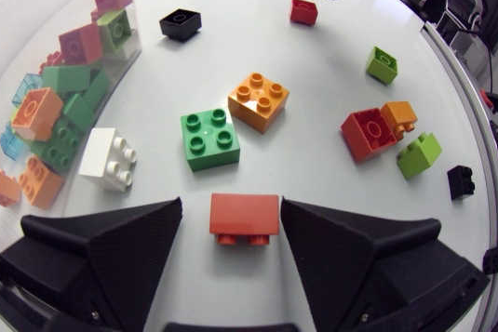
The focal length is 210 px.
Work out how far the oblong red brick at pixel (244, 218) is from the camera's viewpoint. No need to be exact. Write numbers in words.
nine centimetres
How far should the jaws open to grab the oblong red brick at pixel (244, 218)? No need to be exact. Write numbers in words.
two centimetres
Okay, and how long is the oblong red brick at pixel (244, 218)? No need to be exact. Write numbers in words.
three centimetres
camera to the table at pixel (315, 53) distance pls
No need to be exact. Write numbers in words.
nineteen centimetres
